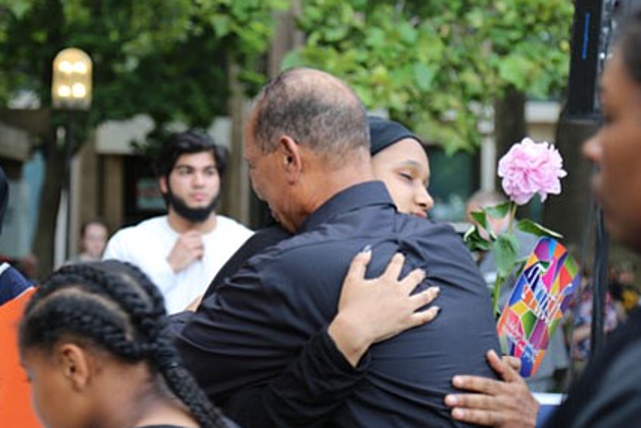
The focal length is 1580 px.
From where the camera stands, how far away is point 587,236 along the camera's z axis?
5518mm

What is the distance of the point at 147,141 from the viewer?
82.5ft

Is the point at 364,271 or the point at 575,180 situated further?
the point at 575,180

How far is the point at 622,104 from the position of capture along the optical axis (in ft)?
5.89

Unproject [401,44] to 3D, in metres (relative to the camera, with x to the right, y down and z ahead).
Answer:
(0.60, -1.26, 11.65)

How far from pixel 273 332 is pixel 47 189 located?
69.4ft

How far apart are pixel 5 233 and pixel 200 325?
21505 millimetres

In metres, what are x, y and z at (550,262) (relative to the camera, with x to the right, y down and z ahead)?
(0.57, 0.12, 3.93)

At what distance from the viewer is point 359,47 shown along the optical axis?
11801 millimetres

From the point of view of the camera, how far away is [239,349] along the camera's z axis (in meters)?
3.13

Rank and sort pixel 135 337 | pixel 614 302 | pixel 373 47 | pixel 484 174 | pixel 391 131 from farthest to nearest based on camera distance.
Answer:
pixel 484 174
pixel 614 302
pixel 373 47
pixel 391 131
pixel 135 337

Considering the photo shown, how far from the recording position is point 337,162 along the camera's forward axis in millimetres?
3369

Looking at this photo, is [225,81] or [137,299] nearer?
[137,299]

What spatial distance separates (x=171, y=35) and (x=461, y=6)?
9458mm

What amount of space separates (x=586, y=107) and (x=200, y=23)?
17988mm

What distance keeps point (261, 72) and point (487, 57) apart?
19.0 meters

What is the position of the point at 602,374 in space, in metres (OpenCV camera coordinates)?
(0.32, 0.18, 1.77)

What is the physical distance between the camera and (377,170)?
4293 millimetres

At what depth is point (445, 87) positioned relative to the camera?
42.4 ft

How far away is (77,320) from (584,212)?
45.4 feet

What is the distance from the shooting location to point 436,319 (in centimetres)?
320

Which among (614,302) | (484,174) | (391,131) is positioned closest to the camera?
(391,131)

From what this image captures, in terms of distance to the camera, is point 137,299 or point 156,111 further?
point 156,111
